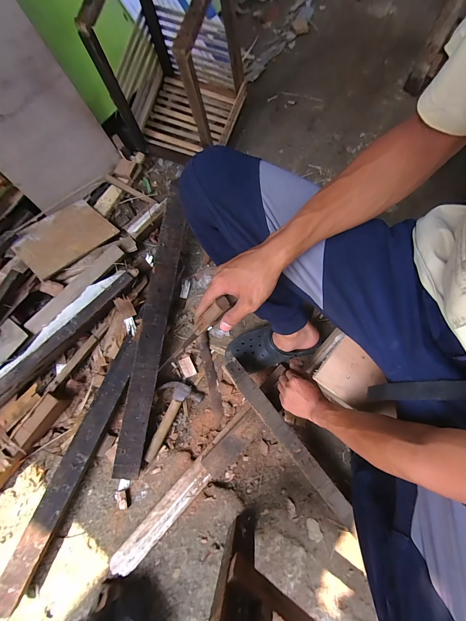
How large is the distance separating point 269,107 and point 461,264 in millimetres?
1092

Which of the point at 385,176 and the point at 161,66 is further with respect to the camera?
the point at 161,66

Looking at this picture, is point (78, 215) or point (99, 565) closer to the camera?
point (99, 565)

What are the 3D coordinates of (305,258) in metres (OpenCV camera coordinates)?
(0.108, -0.069, 0.378)

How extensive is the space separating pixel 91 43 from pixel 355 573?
139.4 cm

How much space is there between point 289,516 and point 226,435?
0.273 m

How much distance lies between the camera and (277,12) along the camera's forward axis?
1255 mm

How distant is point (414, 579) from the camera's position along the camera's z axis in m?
0.237

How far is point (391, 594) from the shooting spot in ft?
0.812

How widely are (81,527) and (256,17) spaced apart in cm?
193.3

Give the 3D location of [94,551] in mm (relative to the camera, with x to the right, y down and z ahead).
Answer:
(-346, 619, 632)

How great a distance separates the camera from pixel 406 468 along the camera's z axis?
270 mm

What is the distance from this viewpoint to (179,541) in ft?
2.030

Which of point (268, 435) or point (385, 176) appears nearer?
point (385, 176)

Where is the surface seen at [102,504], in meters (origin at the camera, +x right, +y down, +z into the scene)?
(-0.337, 0.519, 0.668)

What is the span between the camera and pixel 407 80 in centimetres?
107.8

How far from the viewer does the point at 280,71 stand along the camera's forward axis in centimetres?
112.4

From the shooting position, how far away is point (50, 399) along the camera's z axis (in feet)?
2.348

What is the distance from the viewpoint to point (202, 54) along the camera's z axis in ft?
2.912

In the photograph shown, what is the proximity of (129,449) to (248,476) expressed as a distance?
0.322 m

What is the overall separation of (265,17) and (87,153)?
1.004m

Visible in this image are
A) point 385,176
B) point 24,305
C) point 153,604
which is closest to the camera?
point 385,176

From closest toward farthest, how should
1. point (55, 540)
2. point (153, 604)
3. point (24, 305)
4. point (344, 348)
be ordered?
1. point (344, 348)
2. point (153, 604)
3. point (55, 540)
4. point (24, 305)
